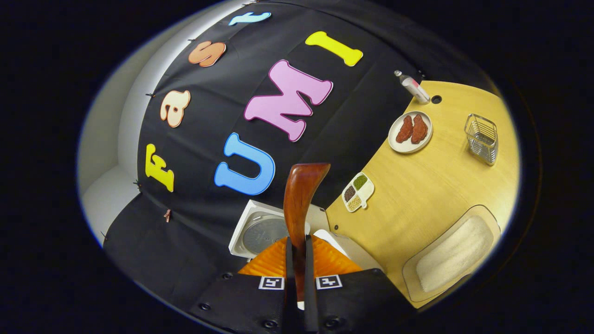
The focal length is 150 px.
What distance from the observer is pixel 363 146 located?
2.235 feet

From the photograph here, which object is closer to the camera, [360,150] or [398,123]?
[398,123]

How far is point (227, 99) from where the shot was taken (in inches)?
22.14

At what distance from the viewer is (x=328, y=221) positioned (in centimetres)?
69.6

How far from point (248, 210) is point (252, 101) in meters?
0.521

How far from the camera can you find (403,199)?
0.365 m

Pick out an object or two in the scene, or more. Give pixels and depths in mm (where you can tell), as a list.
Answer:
- wire chopstick holder [482, 138]
- rice container [452, 254]
- plate [410, 131]: 419 mm
- divided dish [358, 191]: 587 mm

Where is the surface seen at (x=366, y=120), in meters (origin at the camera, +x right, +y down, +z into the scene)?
(0.335, -0.277, 0.626)

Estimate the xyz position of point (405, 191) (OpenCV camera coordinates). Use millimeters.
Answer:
(341, 75, 372)

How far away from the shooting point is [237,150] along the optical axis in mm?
670

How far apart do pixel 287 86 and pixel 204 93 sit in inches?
16.31

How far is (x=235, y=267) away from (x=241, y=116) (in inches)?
45.07

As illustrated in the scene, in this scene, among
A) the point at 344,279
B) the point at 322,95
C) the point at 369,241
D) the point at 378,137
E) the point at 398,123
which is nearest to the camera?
the point at 344,279

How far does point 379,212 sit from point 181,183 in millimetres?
998

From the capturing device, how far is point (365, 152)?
2.274 feet

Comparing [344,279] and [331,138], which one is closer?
[344,279]

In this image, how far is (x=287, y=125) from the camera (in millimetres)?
636

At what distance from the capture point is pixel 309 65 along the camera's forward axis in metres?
0.511
